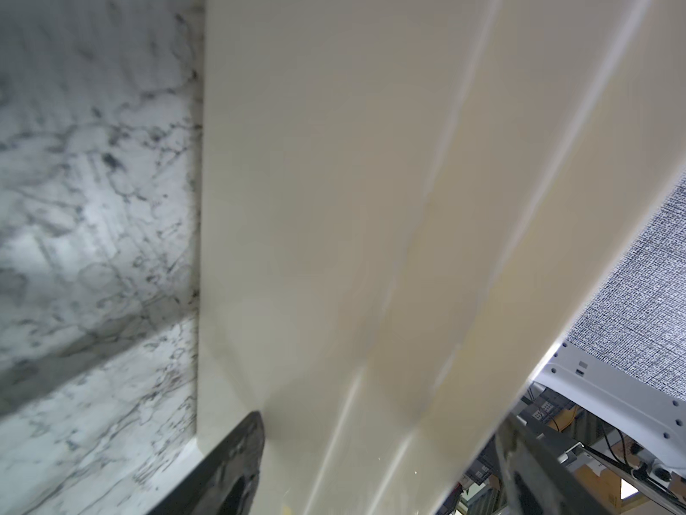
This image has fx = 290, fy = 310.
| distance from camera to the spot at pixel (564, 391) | 305mm |
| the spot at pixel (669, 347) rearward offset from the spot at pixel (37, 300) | 415mm |
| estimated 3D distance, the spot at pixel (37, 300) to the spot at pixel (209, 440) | 91mm |
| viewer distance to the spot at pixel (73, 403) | 88mm |
